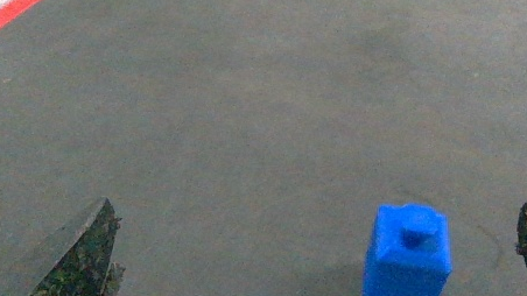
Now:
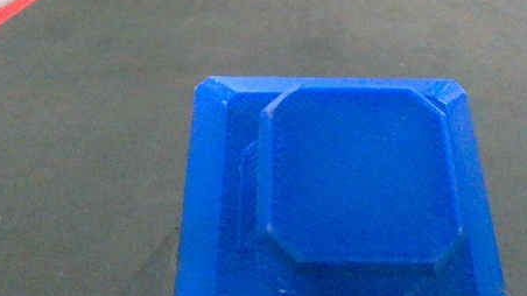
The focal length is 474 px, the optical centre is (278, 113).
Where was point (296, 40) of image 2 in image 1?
[355, 33]
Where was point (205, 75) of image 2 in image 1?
[249, 72]
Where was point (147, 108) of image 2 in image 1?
[180, 111]
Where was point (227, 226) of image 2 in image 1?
moved
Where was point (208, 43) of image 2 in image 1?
[256, 31]
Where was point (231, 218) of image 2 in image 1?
moved
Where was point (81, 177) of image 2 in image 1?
[97, 194]
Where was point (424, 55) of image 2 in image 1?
[504, 62]
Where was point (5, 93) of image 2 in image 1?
[37, 80]
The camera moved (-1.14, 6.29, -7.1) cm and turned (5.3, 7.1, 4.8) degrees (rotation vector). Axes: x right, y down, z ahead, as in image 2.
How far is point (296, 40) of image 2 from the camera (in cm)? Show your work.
In image 1: (355, 33)
Lens distortion: small
With the camera's turn undone = (355, 33) rotated by (-5.3, -7.1, -4.8) degrees = (290, 75)
Shift in y = 75 - 40 = 35 px
Pixels from centre = 75 - 113 = -38 px
Depth = (focal length * move down - pixels from centre * move ahead) / shift = (474 * 6.29 - (-38) * (-7.1)) / 35 = (2981.46 - 269.8) / 35 = 2711.66 / 35 = 77.5 cm
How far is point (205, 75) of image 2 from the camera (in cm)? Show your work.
In image 1: (249, 72)
Lens distortion: small
With the camera's turn undone = (249, 72) rotated by (-5.3, -7.1, -4.8) degrees = (188, 121)
Shift in y = 121 - 75 = 46 px
Pixels from centre = 121 - 113 = 8 px
Depth = (focal length * move down - pixels from centre * move ahead) / shift = (474 * 6.29 - 8 * (-7.1)) / 46 = (2981.46 - (-56.8)) / 46 = 3038.26 / 46 = 66.0 cm
